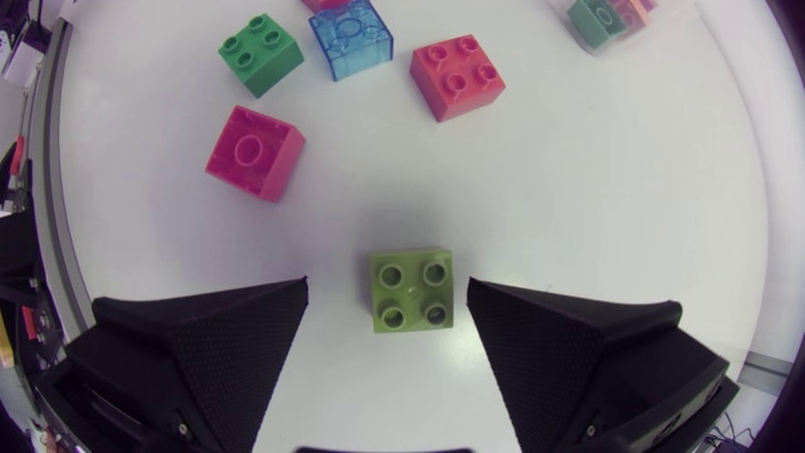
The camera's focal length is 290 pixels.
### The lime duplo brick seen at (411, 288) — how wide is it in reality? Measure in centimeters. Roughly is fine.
3 cm

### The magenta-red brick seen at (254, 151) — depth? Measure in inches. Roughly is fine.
4 in

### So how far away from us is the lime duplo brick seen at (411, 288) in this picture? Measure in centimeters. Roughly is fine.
11 cm

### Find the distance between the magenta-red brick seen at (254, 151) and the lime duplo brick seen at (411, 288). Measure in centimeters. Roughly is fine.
8 cm

